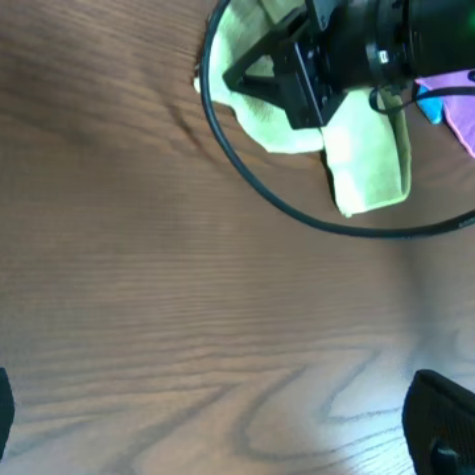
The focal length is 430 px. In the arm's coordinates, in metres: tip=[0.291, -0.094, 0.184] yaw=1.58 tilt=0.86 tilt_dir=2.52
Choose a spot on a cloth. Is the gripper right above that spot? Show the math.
Cloth: pixel (368, 166)
Spot straight below the gripper: (15, 349)
Offset right in the picture ≈ 0.325 m
Offset up in the picture ≈ 0.180 m
Picture right, in the arm's axes = (cos(yaw), sin(yaw)) = (cos(1.58), sin(1.58)) = (-0.009, 1.000)
Picture up, in the arm's axes = (-sin(yaw), cos(yaw)) = (-1.000, -0.009)
Move = offset right * picture right + offset up * picture up = 0.325 * (-0.009, 1.000) + 0.180 * (-1.000, -0.009) = (-0.183, 0.323) m
Target = tip + move = (0.291, -0.094) + (-0.183, 0.323) = (0.108, 0.229) m
Distance to move = sqrt((-0.183)^2 + 0.323^2) = 0.371 m
Lined up (within 0.02 m)? 0.371 >= 0.02, so no
